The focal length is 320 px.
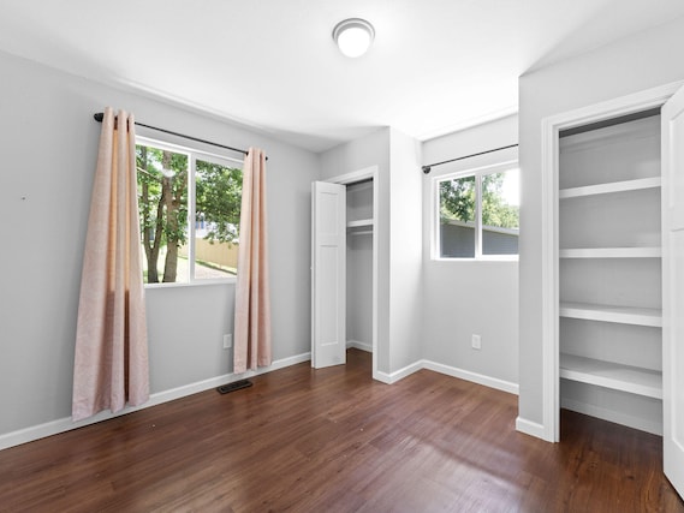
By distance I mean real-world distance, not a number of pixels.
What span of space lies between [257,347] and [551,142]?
294cm

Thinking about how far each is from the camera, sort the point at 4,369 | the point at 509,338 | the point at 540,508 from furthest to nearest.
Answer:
the point at 509,338 → the point at 4,369 → the point at 540,508

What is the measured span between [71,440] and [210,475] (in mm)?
1099

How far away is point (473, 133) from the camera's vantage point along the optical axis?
10.1ft

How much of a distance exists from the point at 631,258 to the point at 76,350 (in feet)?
12.4

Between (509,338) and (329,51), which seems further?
(509,338)

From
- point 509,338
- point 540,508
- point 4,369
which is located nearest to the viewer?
point 540,508

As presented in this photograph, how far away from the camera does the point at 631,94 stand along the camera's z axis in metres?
1.83

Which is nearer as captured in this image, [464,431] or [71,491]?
[71,491]

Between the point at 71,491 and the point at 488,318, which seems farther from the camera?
the point at 488,318

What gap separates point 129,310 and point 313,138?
93.1 inches

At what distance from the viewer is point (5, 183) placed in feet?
6.44

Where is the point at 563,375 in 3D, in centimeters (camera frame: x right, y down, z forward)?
(145, 78, 209)

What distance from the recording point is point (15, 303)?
6.53 ft

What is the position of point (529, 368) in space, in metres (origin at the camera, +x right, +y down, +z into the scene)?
(1.28, 0.76, 2.18)

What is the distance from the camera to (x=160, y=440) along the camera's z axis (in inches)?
82.0

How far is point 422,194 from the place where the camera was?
3446mm

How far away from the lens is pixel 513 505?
1547 millimetres

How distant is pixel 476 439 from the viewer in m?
2.11

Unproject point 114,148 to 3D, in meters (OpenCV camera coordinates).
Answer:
(-1.66, -0.79, 2.29)

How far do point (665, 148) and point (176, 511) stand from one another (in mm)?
3108

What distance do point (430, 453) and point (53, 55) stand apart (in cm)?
347

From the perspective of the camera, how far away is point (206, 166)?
2963 mm
